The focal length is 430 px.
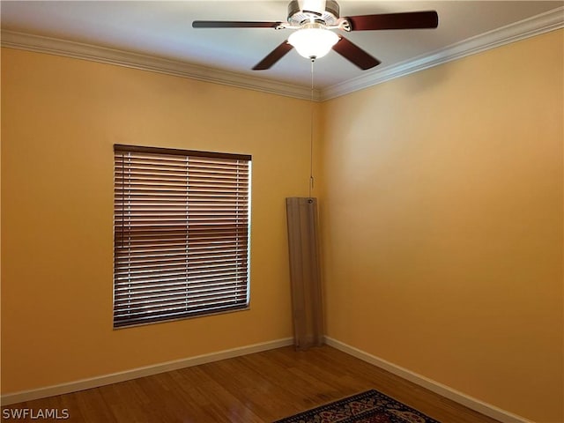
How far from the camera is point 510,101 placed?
9.43 feet

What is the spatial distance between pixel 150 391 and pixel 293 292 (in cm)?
157

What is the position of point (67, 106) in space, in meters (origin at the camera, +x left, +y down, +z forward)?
(1.59, -0.78, 3.21)

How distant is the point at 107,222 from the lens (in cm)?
338

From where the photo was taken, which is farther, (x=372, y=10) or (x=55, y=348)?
(x=55, y=348)

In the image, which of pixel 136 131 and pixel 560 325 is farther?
pixel 136 131

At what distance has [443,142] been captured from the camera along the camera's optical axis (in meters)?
3.29

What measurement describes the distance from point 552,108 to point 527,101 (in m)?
0.17

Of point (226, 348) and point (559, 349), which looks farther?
point (226, 348)

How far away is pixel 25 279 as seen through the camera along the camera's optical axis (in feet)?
10.1

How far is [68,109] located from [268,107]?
1759mm

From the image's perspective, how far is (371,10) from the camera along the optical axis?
8.63 feet

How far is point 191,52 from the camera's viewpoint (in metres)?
3.38

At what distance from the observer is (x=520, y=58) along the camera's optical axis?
283 centimetres

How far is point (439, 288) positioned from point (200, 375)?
6.70 ft

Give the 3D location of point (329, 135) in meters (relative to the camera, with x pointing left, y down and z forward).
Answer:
(-0.48, -0.77, 4.39)

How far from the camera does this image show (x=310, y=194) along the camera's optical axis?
4465mm

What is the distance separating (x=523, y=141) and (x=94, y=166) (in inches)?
120

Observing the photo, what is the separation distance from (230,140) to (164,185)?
74 cm

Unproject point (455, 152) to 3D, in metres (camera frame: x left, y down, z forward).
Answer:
(-1.28, -0.44, 3.21)

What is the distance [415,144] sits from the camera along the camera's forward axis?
3508 millimetres

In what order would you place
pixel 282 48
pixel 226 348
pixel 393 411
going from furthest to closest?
1. pixel 226 348
2. pixel 393 411
3. pixel 282 48

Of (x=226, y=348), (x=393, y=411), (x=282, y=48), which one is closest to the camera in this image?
(x=282, y=48)
